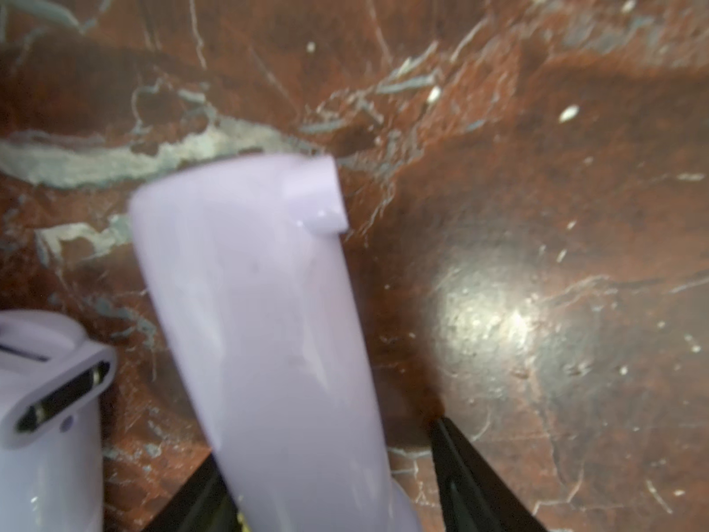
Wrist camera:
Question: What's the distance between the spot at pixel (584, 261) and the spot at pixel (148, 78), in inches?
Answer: The vector from the spot at pixel (584, 261) to the spot at pixel (148, 78) has a length of 4.5 inches.

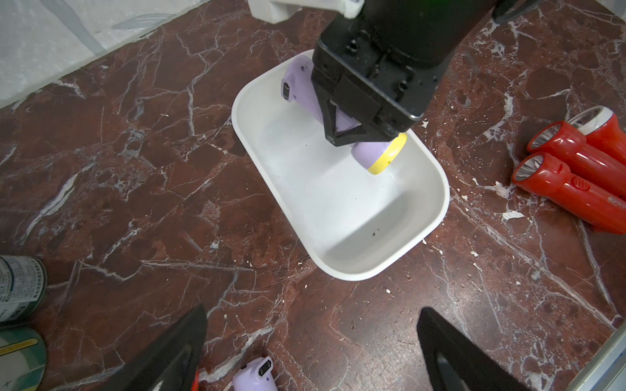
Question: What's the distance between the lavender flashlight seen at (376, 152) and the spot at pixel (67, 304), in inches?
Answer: The vector from the lavender flashlight seen at (376, 152) to the spot at pixel (67, 304) has a length of 15.3 inches.

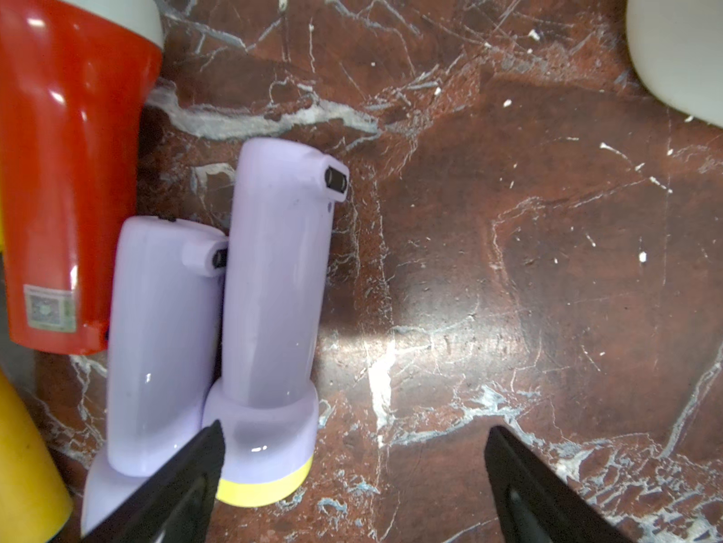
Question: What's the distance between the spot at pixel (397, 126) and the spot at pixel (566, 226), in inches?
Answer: The vector from the spot at pixel (397, 126) to the spot at pixel (566, 226) has a length of 3.6 inches.

